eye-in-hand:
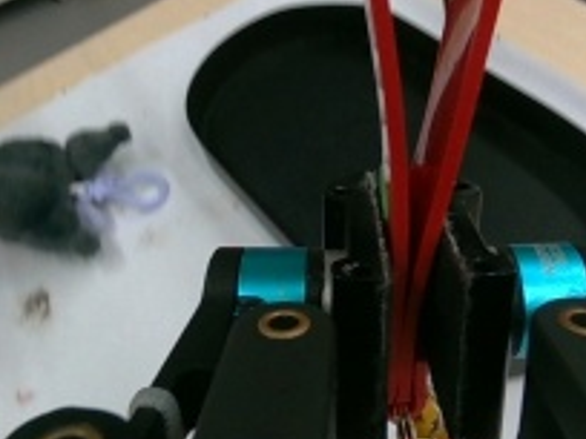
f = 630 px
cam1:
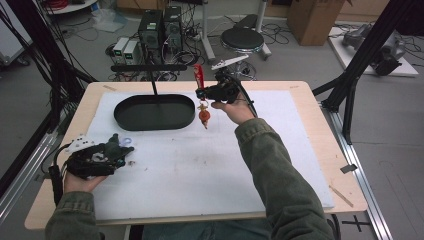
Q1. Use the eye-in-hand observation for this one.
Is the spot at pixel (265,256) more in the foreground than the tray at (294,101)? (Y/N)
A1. Y

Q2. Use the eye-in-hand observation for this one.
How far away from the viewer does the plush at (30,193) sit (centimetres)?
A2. About 36.2 centimeters

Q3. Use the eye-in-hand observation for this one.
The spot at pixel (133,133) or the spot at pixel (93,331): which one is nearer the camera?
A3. The spot at pixel (93,331)

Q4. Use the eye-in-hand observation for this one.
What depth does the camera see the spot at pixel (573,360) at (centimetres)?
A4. About 6.2 centimeters

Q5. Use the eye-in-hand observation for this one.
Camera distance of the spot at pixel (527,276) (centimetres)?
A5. About 8.0 centimeters

